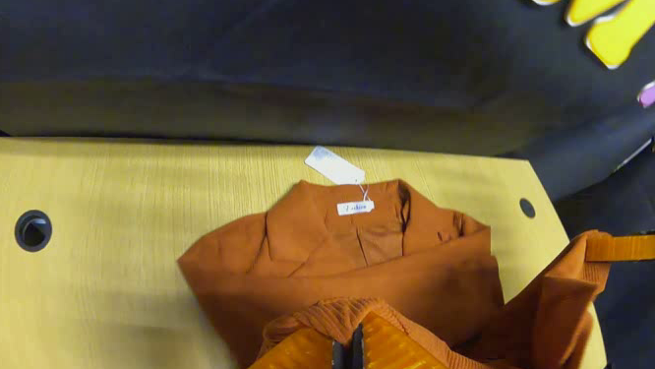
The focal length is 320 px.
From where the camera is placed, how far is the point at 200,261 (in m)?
0.303

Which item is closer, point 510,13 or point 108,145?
point 510,13

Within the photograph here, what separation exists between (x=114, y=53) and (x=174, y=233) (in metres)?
0.214

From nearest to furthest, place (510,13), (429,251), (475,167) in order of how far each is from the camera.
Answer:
(510,13) < (429,251) < (475,167)

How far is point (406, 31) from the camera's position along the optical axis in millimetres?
229

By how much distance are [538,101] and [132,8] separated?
503 millimetres

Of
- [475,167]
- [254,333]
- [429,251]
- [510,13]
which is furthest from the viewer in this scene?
[475,167]

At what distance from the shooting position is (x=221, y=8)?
17.9cm

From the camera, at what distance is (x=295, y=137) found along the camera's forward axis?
40.1cm

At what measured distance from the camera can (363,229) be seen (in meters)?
0.399

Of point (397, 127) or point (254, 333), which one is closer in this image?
point (254, 333)

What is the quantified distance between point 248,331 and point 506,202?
531mm

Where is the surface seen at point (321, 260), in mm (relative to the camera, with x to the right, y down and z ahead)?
(-8, 98, 348)

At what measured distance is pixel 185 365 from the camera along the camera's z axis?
241mm

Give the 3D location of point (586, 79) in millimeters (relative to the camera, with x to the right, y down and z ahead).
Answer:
(372, -177, 317)

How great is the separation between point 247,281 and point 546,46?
43.4cm

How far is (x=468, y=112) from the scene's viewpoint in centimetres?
39.2

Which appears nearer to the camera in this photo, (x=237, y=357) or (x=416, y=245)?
(x=237, y=357)

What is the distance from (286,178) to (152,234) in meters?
0.184

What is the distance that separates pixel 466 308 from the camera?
36.7cm

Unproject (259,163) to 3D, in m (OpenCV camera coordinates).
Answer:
(-0.088, -0.030, 0.398)

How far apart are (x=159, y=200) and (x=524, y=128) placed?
0.581 meters

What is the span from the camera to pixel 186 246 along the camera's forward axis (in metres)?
0.307
